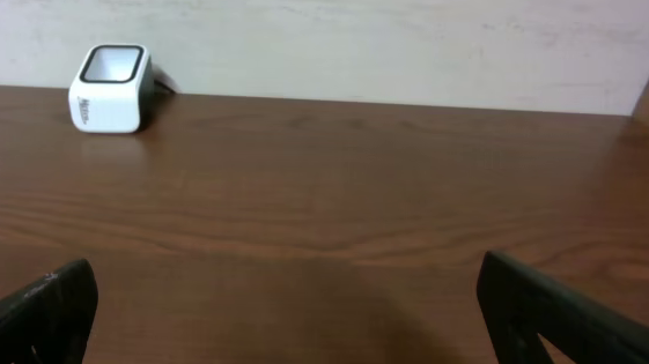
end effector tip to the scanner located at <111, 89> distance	17.3 inches
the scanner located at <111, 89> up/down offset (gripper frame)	1.9 inches down
